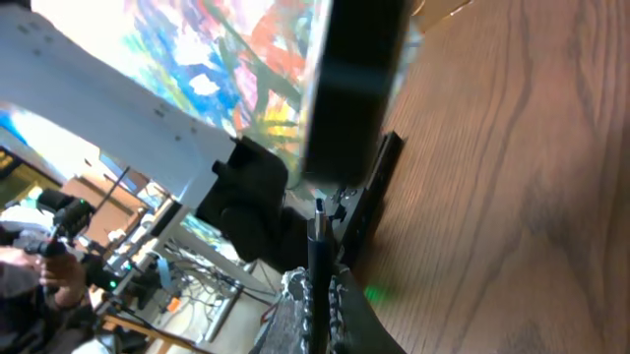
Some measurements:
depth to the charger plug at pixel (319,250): 8.9 cm
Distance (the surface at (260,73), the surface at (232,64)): 10.6 cm
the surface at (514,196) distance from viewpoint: 25.3 cm
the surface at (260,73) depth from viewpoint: 103.1 cm
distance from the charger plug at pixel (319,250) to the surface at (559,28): 41.8 cm
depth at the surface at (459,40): 51.5 cm
